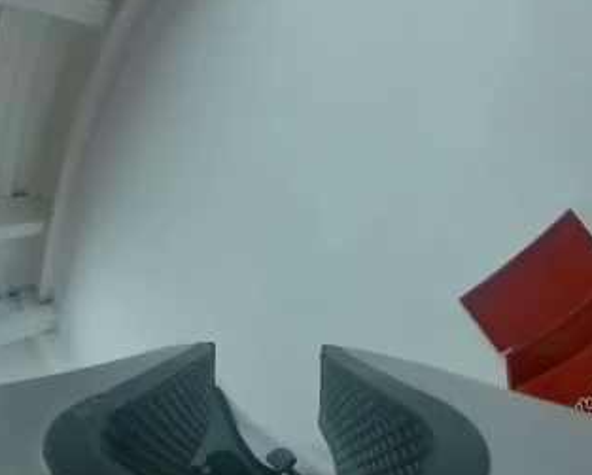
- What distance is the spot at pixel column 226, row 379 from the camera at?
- 102.6 cm
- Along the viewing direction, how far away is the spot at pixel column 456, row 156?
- 54.6 cm
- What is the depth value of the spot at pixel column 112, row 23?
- 97.6 cm
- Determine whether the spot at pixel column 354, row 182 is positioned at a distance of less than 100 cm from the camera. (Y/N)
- Y
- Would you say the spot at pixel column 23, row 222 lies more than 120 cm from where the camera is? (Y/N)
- Y
